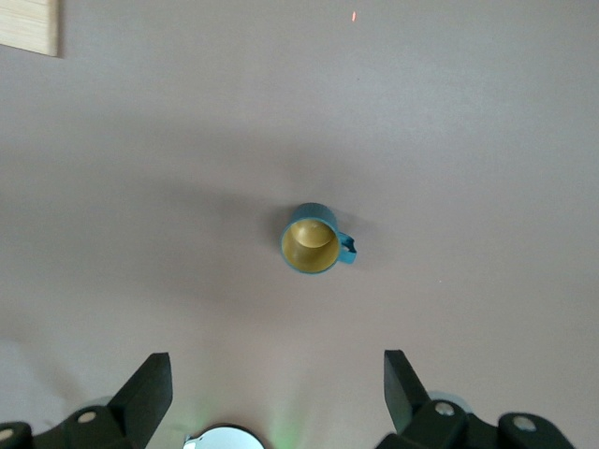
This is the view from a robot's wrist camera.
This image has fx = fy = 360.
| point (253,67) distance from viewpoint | 20.2 inches |
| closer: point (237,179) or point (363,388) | point (237,179) |
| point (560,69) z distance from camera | 19.0 inches |
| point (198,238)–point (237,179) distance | 4.8 inches |
